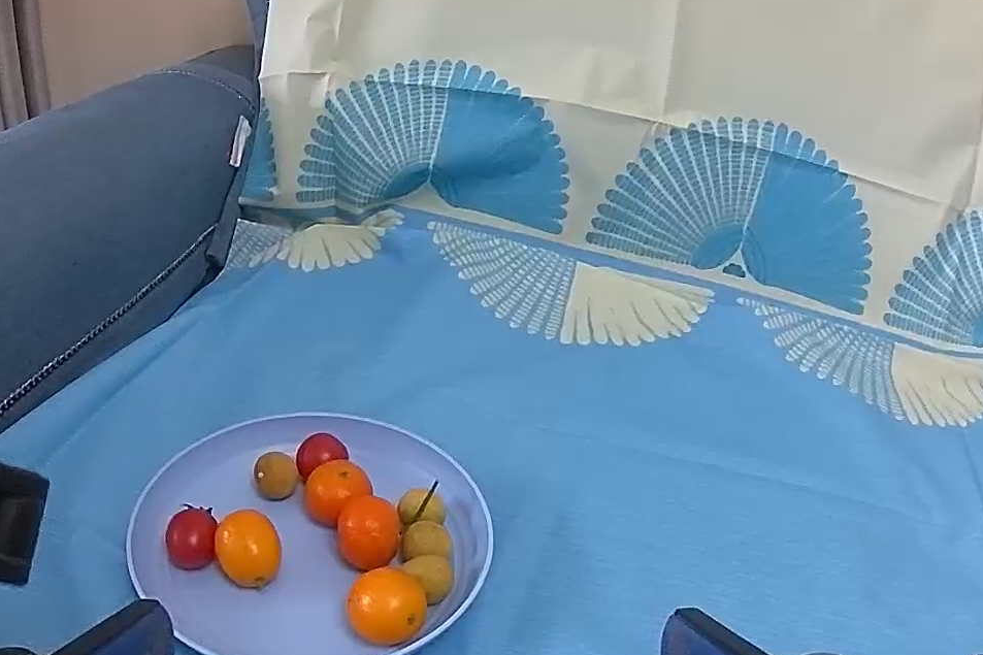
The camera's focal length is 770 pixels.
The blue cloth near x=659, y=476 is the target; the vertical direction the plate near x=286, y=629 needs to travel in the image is up.
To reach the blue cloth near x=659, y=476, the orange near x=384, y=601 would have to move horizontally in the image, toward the right.
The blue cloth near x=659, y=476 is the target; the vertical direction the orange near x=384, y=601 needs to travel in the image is up.
